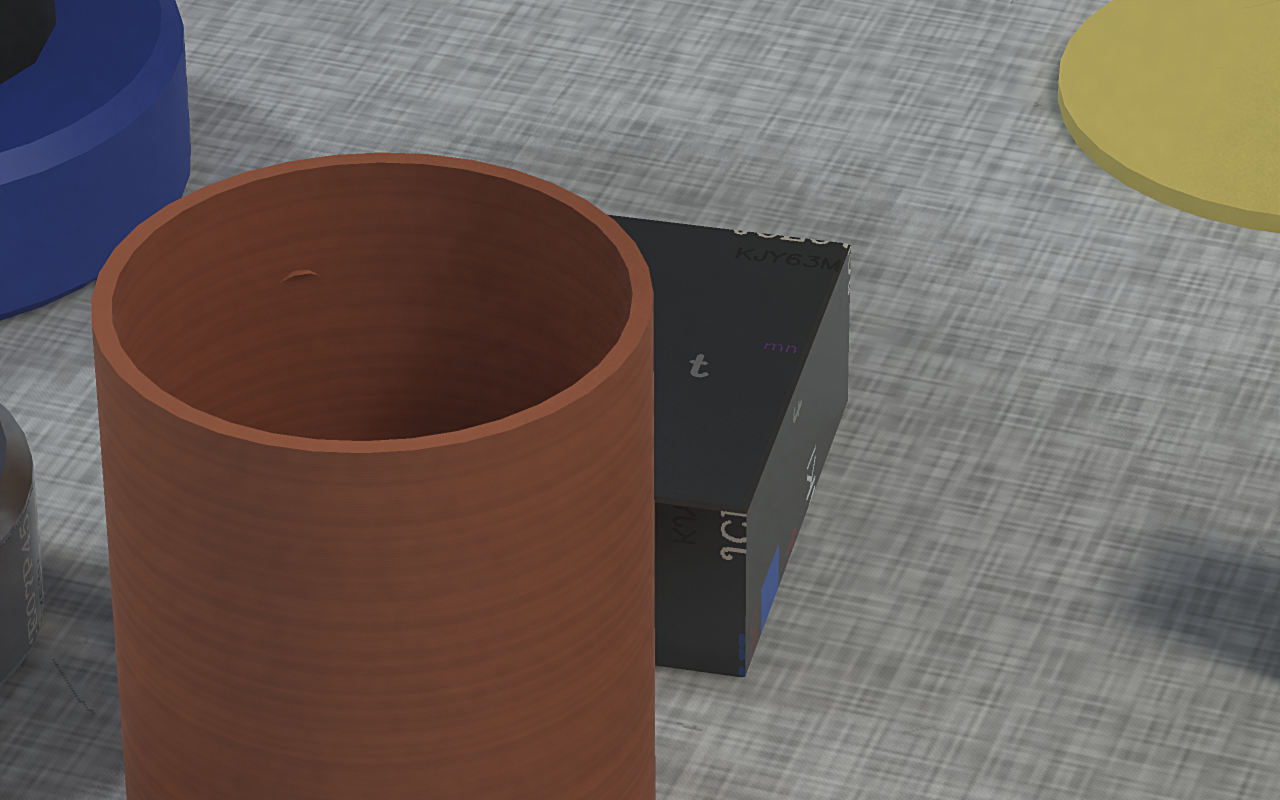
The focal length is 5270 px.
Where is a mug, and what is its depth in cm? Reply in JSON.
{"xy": [380, 552], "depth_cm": 74.2}
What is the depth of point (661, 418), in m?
0.881
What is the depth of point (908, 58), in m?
1.051
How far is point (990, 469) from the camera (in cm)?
92.9
